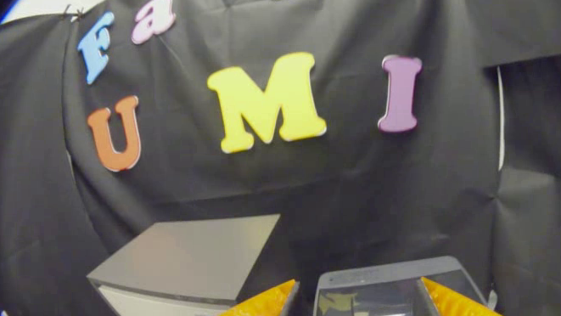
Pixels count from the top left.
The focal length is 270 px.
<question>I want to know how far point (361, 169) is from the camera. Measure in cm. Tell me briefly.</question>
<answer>From the lens, point (361, 169) is about 90.6 centimetres away.</answer>
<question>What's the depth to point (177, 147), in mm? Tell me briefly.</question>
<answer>The z-distance from the camera to point (177, 147) is 996 millimetres.</answer>
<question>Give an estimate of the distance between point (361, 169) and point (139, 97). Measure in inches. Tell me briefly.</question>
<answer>The 3D distance between point (361, 169) and point (139, 97) comes to 37.0 inches.</answer>
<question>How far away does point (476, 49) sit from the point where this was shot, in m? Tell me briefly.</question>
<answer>Point (476, 49) sits 0.704 metres from the camera.</answer>
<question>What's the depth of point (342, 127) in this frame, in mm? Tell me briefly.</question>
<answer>From where the picture was taken, point (342, 127) is about 873 millimetres away.</answer>
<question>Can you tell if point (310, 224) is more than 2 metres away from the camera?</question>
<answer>no</answer>
